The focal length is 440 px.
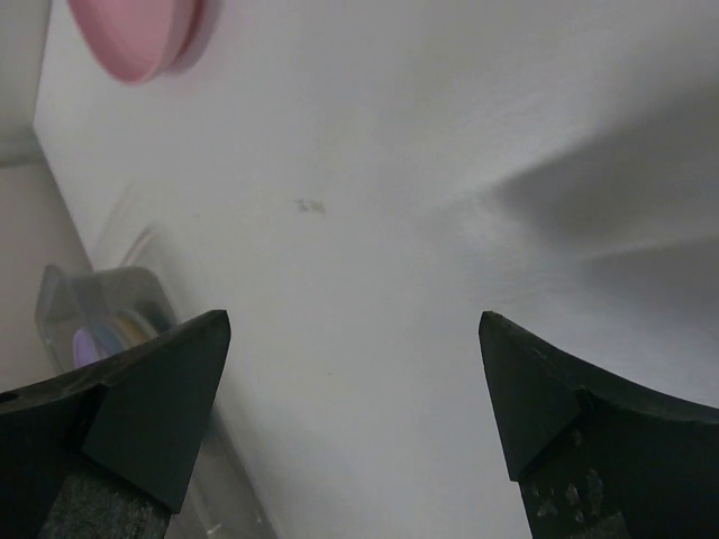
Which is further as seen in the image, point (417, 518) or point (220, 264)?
point (220, 264)

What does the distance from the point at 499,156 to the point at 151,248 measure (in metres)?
0.393

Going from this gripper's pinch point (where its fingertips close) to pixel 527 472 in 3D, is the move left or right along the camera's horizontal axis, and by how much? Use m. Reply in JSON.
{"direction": "right", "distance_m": 0.044}

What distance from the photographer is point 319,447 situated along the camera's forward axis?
0.331 meters

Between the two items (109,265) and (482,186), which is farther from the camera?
(109,265)

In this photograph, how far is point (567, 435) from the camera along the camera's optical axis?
0.083 m

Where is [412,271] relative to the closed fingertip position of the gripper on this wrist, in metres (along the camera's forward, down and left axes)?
(0.063, -0.017, -0.027)

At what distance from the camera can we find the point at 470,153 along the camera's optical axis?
0.173 meters

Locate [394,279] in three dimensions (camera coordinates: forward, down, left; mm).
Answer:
(223, 6, -13)

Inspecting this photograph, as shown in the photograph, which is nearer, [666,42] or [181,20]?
[666,42]

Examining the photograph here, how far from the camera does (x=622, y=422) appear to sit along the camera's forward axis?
0.214 feet

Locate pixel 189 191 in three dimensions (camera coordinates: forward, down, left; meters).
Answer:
(0.350, -0.060, 0.144)

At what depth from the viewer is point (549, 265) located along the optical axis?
16.4 centimetres

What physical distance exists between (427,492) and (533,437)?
18.2cm

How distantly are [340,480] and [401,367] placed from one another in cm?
13.9

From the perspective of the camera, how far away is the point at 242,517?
51.0 cm

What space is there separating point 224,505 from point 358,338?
1.400 ft

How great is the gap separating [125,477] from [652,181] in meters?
0.159

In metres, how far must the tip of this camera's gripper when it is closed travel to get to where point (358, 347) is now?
0.114

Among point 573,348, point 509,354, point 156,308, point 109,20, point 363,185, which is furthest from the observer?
point 156,308

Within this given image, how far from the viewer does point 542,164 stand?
0.155m

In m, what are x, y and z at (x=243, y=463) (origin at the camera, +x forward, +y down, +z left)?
(0.453, 0.204, 0.131)

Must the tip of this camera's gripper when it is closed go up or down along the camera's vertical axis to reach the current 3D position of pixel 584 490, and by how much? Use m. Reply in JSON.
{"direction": "down", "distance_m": 0.020}

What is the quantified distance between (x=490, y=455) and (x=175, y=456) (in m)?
0.156

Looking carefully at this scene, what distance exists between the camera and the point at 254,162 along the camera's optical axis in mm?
275

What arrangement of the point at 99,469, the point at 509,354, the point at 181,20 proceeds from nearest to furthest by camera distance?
the point at 99,469 < the point at 509,354 < the point at 181,20

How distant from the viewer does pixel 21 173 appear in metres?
0.679
